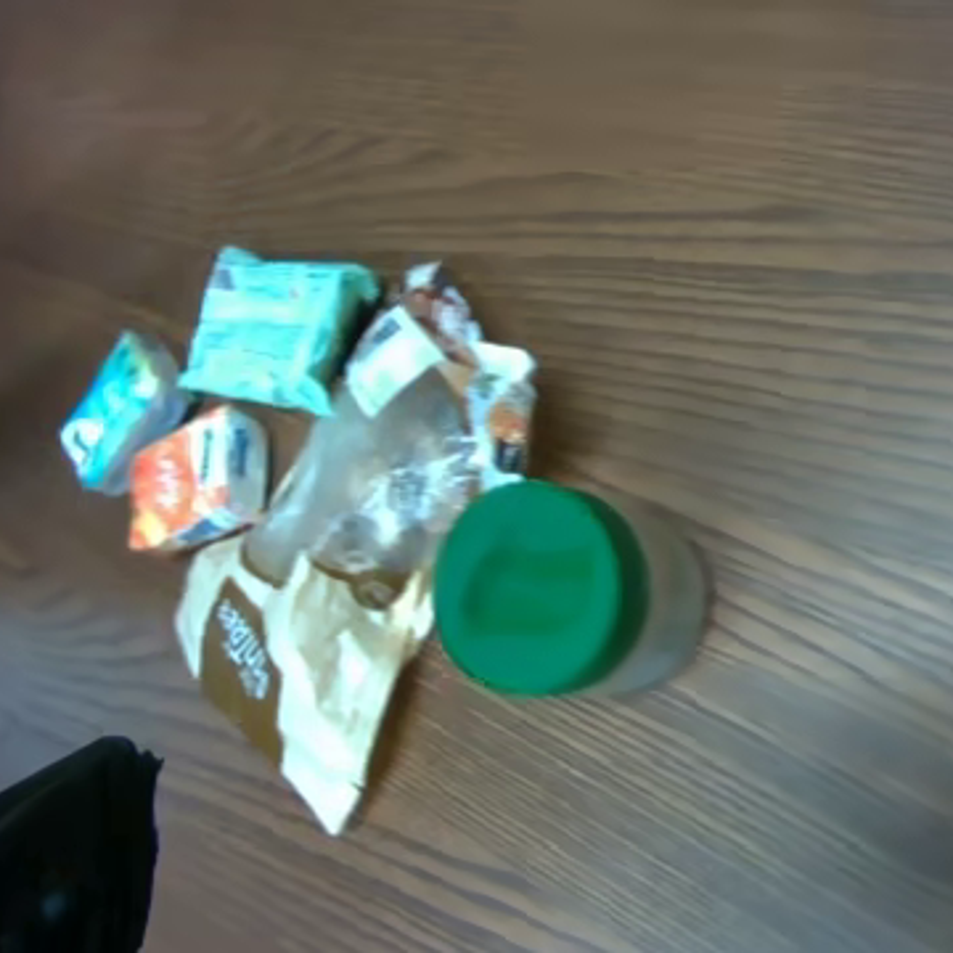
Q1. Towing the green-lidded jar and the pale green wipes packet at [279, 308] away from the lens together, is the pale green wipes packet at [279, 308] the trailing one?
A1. no

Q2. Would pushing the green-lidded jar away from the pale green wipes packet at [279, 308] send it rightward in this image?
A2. yes

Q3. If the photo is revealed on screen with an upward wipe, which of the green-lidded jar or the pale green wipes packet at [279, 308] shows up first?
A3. the green-lidded jar

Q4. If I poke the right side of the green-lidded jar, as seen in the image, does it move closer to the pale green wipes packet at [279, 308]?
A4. yes

